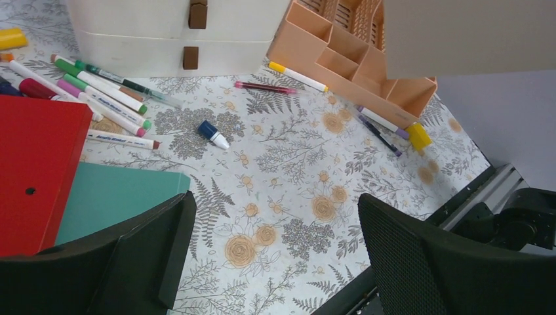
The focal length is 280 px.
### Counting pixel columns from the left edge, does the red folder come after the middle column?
No.

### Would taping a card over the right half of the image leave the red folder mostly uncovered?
Yes.

